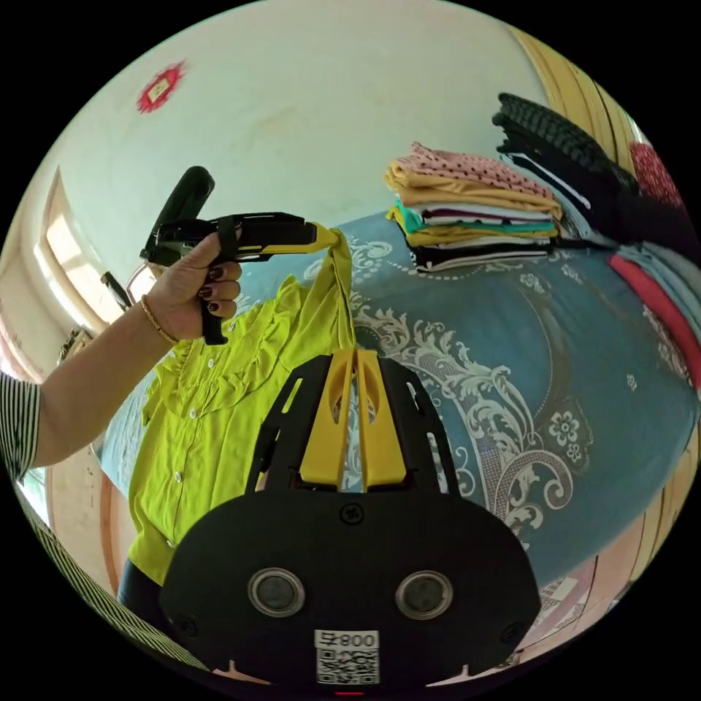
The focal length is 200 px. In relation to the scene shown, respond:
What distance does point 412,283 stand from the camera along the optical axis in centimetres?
40.1

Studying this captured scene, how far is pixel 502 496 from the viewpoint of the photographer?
149 mm

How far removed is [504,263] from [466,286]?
133mm

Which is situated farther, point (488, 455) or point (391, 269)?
point (391, 269)

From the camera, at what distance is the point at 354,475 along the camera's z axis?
22.3cm

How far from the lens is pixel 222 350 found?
1.636 ft

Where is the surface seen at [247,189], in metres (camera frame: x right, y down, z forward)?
(-0.456, -0.720, 0.640)

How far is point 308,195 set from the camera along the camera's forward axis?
698 millimetres

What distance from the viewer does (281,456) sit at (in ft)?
0.207

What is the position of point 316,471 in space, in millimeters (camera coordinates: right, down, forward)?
(-12, 37, 60)

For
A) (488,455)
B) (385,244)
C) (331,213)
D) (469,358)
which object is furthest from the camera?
(331,213)

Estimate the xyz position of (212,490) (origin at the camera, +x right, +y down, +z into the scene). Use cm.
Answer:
(-24.4, 23.1, 26.0)

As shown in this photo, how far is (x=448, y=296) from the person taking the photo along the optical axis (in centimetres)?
34.6

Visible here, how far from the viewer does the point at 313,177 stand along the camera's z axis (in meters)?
0.640

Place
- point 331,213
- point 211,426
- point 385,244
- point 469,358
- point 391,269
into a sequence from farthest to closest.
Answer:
point 331,213
point 385,244
point 391,269
point 211,426
point 469,358

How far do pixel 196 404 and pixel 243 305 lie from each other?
36.4 centimetres

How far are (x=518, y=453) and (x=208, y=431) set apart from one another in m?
0.517

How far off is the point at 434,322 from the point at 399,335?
0.064 meters

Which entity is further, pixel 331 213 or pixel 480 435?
pixel 331 213

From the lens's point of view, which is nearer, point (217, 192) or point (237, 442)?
point (237, 442)

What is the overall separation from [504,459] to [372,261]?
0.509 metres

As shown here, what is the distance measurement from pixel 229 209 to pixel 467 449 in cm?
115.5

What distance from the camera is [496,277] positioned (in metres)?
0.335
